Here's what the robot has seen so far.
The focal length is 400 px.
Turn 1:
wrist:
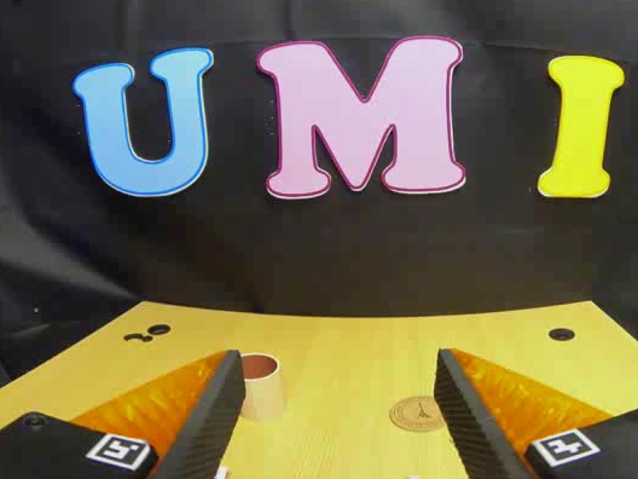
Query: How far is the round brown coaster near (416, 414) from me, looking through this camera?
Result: It's roughly 0.498 m from the lens.
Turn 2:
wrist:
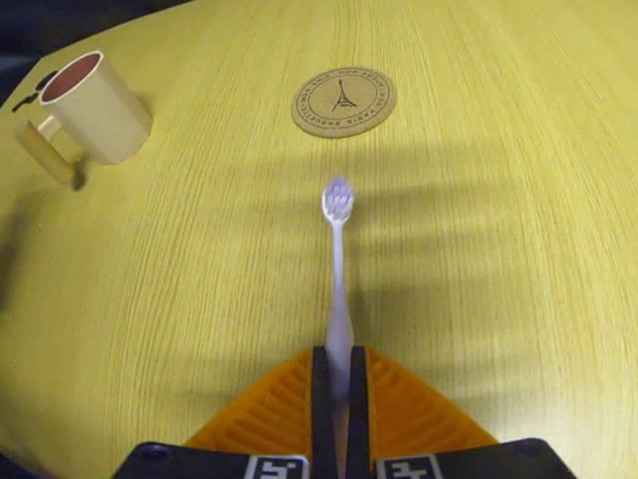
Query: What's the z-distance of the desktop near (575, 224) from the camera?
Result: I'd say 0.209 m.
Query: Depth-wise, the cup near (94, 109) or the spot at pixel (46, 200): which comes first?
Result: The cup near (94, 109) is nearer.
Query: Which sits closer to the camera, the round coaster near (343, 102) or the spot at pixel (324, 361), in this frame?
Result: Pretty sure it's the spot at pixel (324, 361).
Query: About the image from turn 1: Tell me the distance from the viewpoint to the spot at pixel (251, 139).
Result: 0.653 m or so.
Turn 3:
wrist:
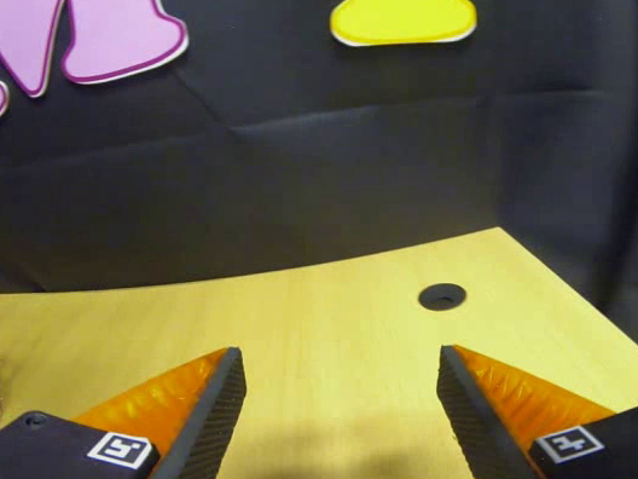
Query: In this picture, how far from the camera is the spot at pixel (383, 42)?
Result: Roughly 0.355 m from the viewpoint.
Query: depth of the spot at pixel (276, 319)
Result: It's roughly 0.409 m from the lens.
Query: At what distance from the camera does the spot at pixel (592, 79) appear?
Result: About 0.360 m from the camera.
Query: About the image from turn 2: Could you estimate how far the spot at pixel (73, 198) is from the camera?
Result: The camera is 0.328 m from the spot at pixel (73, 198).
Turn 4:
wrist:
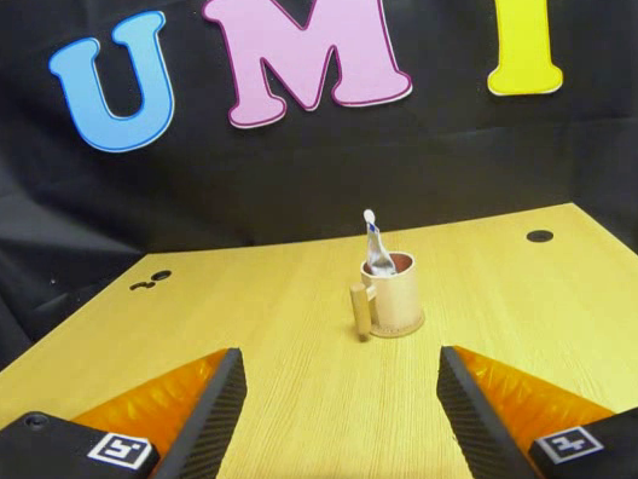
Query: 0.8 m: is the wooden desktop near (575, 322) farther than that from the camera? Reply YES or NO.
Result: NO
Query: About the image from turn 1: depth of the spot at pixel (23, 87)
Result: I'd say 0.628 m.
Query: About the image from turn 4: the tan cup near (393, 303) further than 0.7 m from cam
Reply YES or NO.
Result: NO
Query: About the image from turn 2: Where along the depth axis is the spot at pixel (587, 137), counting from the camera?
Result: 0.233 m or so.
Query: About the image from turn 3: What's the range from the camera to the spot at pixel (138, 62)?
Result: Depth: 0.342 m.
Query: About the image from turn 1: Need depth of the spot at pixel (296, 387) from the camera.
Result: Roughly 0.587 m.
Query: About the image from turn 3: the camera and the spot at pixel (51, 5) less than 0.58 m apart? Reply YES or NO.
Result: YES
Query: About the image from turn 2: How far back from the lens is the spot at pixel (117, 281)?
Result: It's about 0.270 m away.
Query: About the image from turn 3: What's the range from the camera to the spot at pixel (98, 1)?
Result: Maybe 0.292 m.
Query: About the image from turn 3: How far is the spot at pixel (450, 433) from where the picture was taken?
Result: I'd estimate 0.236 m.
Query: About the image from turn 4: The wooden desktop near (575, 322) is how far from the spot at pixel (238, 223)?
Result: About 0.711 m apart.
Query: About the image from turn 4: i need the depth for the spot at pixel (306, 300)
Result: It's about 0.649 m away.
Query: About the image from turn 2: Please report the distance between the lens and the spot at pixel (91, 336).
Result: Maybe 0.252 m.
